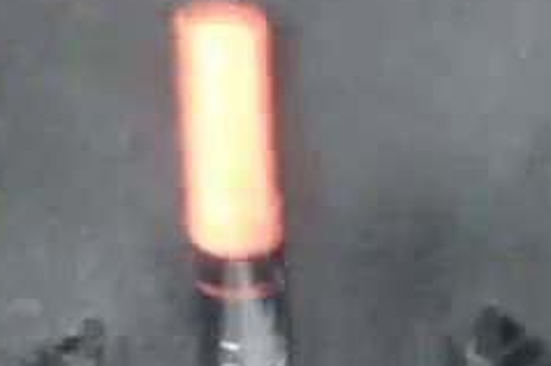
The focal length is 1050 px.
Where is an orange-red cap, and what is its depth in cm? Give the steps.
Location: (237, 170)
Endpoints: (219, 0), (235, 259)
Size in pixels = √((235 − 219)² + (259 − 0)²) = 259 px
Actual size ≈ 3.0 cm
Depth = focal length × actual size / size in pixels = 1050 × 3.0 / 259 = 12.2 cm
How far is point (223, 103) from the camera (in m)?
0.114
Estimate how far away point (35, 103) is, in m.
0.125
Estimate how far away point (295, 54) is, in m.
0.121
